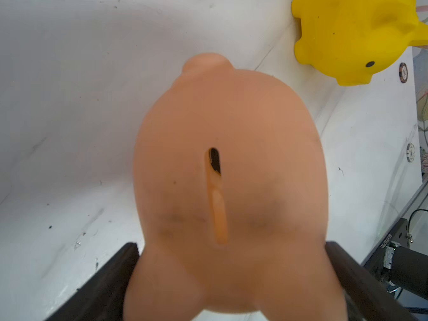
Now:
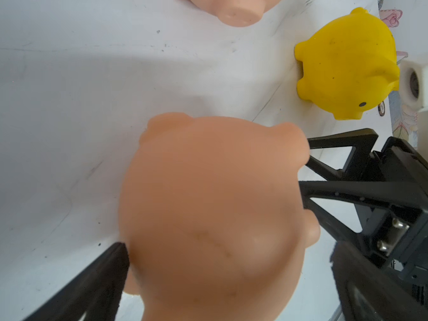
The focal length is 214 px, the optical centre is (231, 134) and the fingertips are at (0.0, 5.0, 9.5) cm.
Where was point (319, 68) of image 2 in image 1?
[317, 23]
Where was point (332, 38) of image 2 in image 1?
out of view
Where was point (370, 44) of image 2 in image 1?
out of view
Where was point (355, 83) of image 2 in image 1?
[360, 37]
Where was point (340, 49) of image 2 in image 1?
out of view
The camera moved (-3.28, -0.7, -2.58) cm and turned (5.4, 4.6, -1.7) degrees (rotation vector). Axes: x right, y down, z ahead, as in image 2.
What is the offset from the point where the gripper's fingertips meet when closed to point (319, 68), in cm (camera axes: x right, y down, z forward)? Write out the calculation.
Match in image 1: (317, 23)
Lens distortion: small
With the camera's turn undone = (317, 23) rotated by (-5.4, -4.6, 1.7) degrees = (297, 52)
Disparity in x = 297 - 319 = -22 px
Pixels from centre = 297 - 231 = 66 px
Depth = (focal length * move right - pixels from centre * move ahead) / disparity = (214 * (-3.28) - 66 * (-2.58)) / (-22) = (-701.92 - (-170.28)) / (-22) = -531.64 / (-22) = 24.2 cm
Right of the camera ≈ 10.0 cm
Down from the camera ≈ -7.0 cm
Offset = (right, down, depth) - fingertips = (10.0, -7.0, 24.2) - (0.0, 5.0, 9.5) = (10.0, -12.0, 14.7) cm
Between the fingers? no
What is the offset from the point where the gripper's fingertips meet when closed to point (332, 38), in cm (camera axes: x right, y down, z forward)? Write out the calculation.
Match in image 1: out of view, so can't triangulate
Depth by eye ≈ 24.2 cm
Right of the camera ≈ 11.5 cm
Down from the camera ≈ -10.2 cm
Offset = (right, down, depth) - fingertips = (11.5, -10.2, 24.2) - (0.0, 5.0, 9.5) = (11.5, -15.2, 14.7) cm
Between the fingers? no
